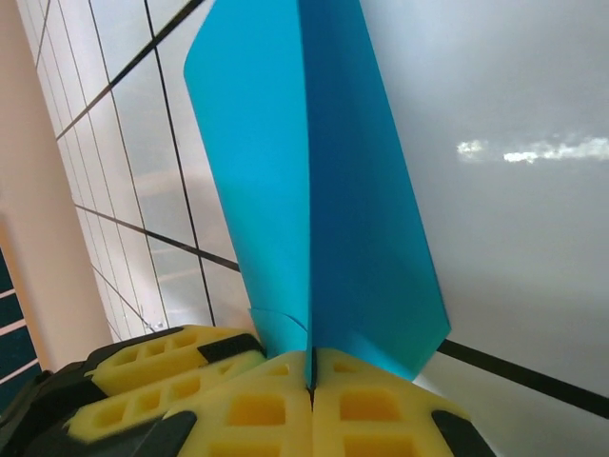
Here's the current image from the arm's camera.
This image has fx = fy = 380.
Order pixel column 230, row 114 and pixel column 581, row 404 by distance to the camera: which is closest? Reply in plain English.
Answer:
Between pixel column 230, row 114 and pixel column 581, row 404, the lens is nearest to pixel column 581, row 404.
which one is more distant pixel column 491, row 441 or pixel column 77, row 323
Reply in plain English.
Answer:
As for pixel column 491, row 441 and pixel column 77, row 323, the farther away is pixel column 77, row 323.
Between pixel column 206, row 295 and pixel column 39, row 96, how much farther out is the latter? Reply in plain English.
Answer:
The additional distance from the camera to pixel column 39, row 96, beyond pixel column 206, row 295, is 36.9 centimeters.
depth from camera for pixel column 36, row 253
Reply in plain English.
Answer:
In camera coordinates, pixel column 36, row 253 has a depth of 59.6 centimeters.
distance from pixel column 77, row 323 to pixel column 39, row 96? Reply in plain English.
Answer:
In the real scene, pixel column 77, row 323 and pixel column 39, row 96 are separated by 37.1 centimeters, point to point.
